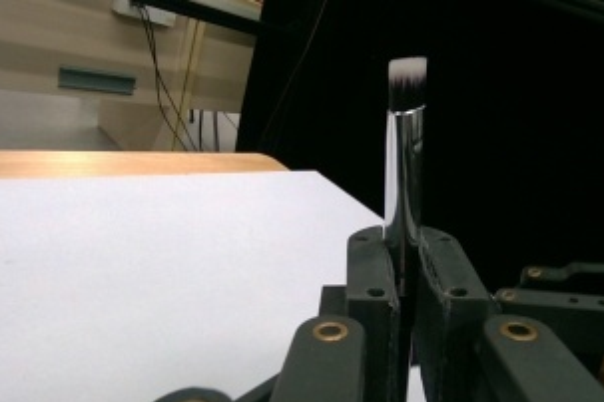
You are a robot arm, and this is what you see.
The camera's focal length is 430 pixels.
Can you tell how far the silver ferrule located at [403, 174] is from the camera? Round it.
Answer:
4 in
